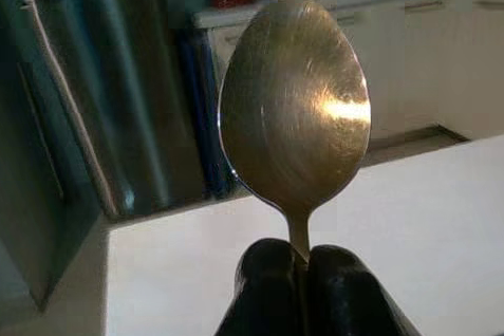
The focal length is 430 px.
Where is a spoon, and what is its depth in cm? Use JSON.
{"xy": [294, 107], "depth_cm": 11.5}
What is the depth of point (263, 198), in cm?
11.0
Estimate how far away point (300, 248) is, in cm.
11.2
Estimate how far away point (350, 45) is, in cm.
12.1
